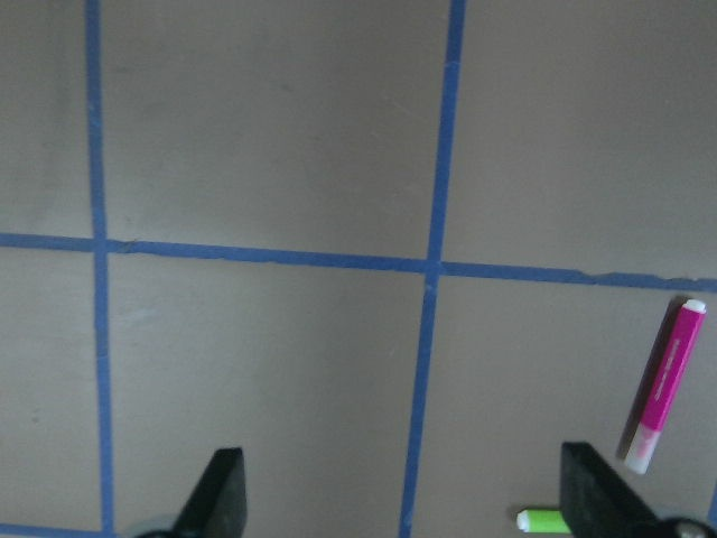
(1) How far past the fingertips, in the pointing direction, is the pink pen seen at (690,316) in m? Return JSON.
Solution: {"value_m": 0.204}
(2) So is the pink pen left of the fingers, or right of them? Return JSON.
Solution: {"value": "right"}
